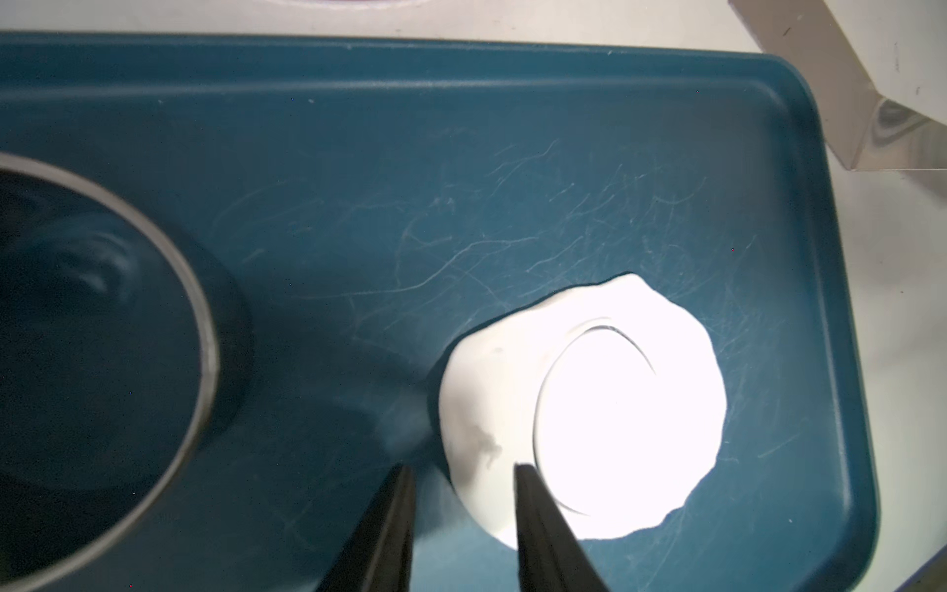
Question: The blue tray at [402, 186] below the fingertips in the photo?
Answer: No.

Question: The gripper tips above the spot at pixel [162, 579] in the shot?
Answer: Yes.

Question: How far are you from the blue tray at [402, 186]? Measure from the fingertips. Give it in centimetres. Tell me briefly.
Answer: The blue tray at [402, 186] sits 8.8 cm from the gripper's fingertips.

